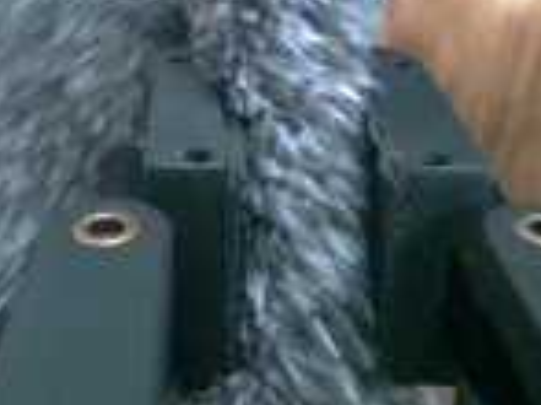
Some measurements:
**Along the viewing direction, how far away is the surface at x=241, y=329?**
0.089 metres.

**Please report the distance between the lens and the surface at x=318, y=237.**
0.090 metres.

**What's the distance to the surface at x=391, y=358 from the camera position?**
0.086 metres.

